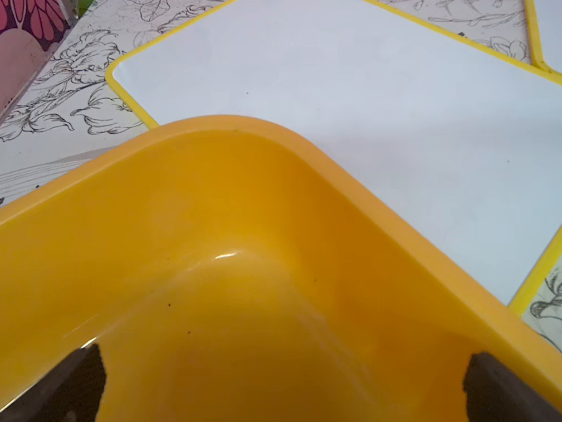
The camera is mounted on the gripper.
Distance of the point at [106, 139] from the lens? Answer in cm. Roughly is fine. 25 cm
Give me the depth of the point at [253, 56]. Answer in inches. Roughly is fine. 11 in
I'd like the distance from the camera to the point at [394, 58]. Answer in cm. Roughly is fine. 26 cm
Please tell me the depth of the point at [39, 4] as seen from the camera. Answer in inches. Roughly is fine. 15 in
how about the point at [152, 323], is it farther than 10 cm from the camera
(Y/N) Y
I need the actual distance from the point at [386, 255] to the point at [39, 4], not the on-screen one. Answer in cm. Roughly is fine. 45 cm
